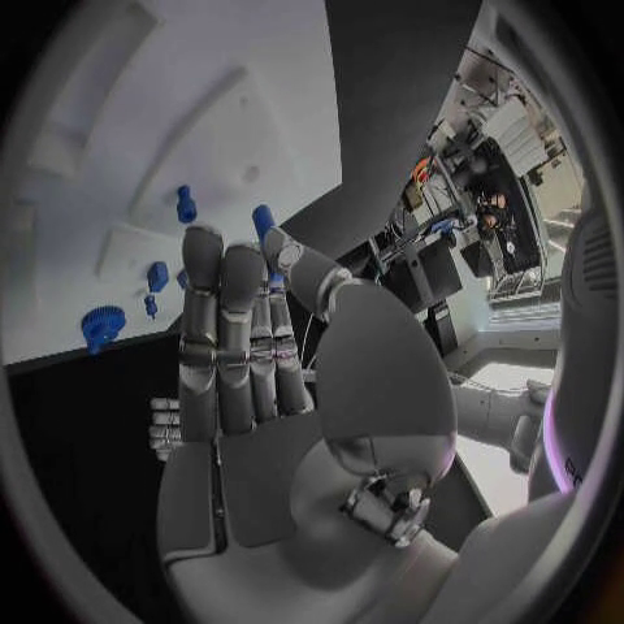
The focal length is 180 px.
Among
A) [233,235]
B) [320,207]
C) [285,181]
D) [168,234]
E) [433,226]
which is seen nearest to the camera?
[168,234]

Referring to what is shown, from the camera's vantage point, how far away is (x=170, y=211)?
0.103 meters

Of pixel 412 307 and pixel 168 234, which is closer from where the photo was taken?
pixel 168 234

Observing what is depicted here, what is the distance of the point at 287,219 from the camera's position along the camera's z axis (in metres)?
0.220

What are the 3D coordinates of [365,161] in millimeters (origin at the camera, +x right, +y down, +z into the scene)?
(74, -151, 183)

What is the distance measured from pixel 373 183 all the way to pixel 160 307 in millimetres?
365

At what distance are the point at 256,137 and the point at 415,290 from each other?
110.5cm

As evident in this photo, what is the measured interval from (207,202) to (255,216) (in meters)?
0.043

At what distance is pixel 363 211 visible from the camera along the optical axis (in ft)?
1.050

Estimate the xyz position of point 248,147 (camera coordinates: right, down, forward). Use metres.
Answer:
(-0.042, -0.094, 0.100)

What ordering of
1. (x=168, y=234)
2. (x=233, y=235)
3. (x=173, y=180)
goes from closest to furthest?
(x=173, y=180)
(x=168, y=234)
(x=233, y=235)

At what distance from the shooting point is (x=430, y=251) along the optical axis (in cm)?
88.5

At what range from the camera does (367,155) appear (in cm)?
17.2

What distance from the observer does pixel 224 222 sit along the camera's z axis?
15.5 cm

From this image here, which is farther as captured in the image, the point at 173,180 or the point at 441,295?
the point at 441,295

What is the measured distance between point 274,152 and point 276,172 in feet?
0.065

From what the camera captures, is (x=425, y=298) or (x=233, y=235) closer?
(x=233, y=235)

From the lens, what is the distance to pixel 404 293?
101.7 centimetres

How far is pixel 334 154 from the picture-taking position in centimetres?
14.9

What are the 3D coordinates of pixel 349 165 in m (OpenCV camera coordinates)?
(0.050, -0.139, 0.178)

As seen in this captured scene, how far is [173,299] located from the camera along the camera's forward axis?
21.8 cm

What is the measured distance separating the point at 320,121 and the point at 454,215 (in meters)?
1.146

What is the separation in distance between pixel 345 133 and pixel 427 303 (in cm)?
105.2
